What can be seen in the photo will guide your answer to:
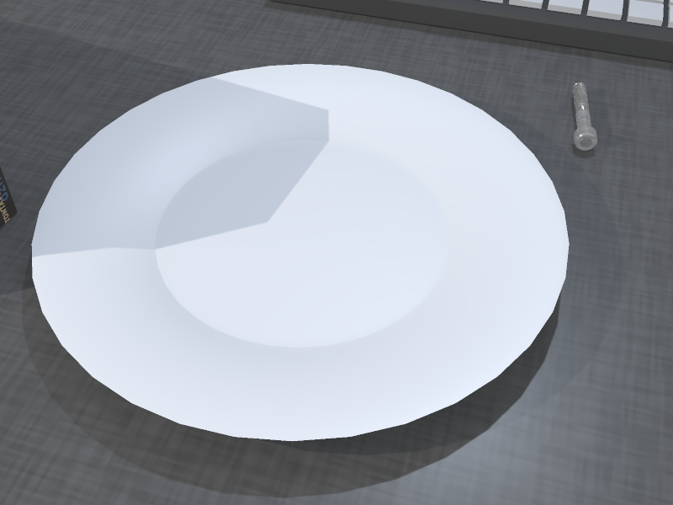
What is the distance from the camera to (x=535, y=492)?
245 millimetres

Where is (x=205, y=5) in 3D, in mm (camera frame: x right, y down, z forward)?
(-69, -130, 440)

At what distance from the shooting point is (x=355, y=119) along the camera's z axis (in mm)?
357

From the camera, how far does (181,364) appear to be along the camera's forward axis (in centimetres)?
26.4

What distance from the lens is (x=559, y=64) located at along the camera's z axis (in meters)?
0.40

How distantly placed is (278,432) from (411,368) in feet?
0.16

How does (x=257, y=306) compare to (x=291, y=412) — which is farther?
(x=257, y=306)

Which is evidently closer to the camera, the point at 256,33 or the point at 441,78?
the point at 441,78

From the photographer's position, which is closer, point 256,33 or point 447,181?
point 447,181

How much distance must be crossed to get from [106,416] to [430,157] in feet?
0.53

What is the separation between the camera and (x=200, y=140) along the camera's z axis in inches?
13.66

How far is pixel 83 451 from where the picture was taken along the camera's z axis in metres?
0.26

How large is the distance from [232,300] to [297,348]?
1.24 inches

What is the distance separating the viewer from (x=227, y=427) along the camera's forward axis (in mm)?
244

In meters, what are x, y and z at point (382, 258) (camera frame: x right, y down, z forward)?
(0.017, 0.002, 0.306)

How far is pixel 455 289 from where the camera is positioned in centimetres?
29.1

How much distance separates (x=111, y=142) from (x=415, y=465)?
0.18 metres
